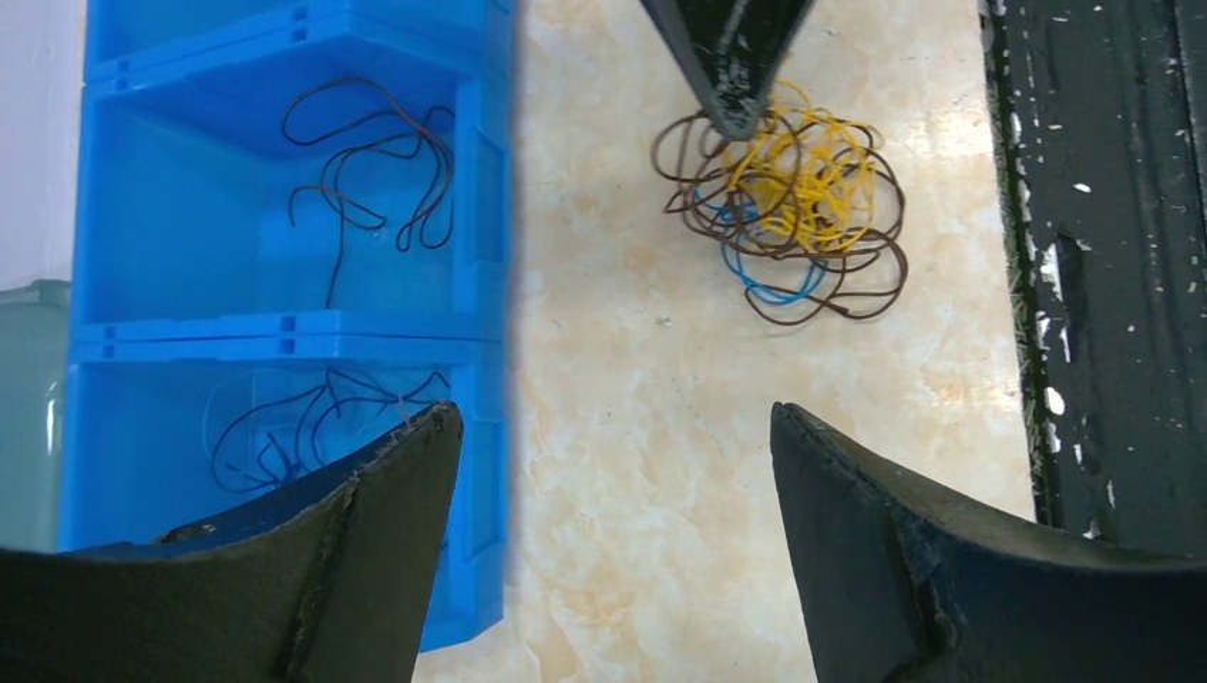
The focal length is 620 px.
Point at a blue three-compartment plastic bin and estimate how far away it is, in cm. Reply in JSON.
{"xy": [295, 224], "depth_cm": 43.8}
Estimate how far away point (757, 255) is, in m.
0.320
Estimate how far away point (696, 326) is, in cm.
33.1
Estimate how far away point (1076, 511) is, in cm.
26.4
